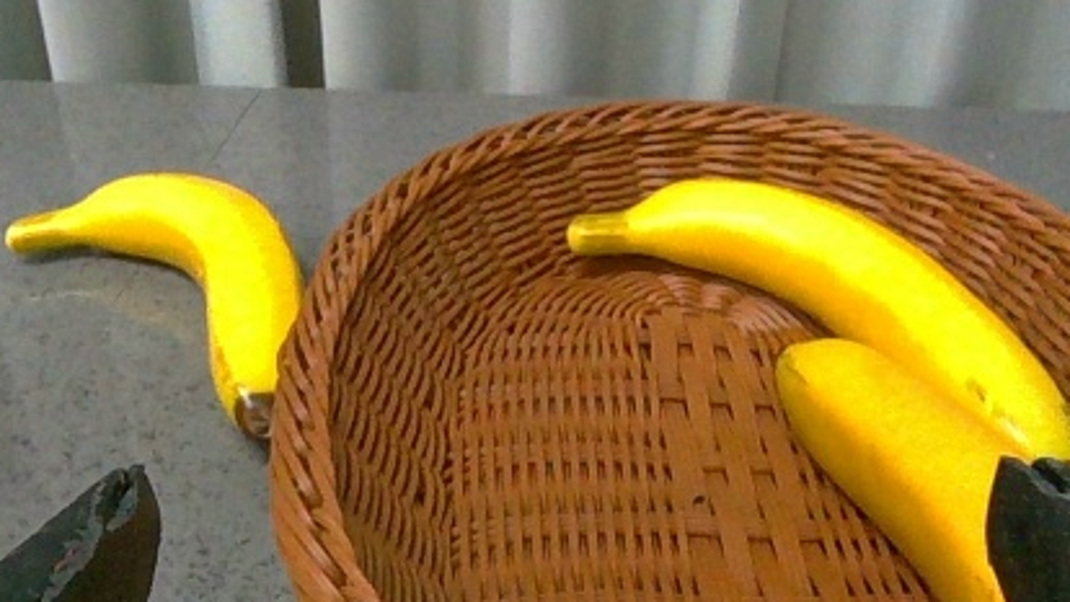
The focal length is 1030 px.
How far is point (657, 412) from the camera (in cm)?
34.5
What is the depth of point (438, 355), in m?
0.36
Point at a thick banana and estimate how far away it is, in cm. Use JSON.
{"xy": [823, 257], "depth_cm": 36.9}
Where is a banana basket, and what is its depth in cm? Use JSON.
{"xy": [580, 574], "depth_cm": 28.4}
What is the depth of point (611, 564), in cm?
28.7
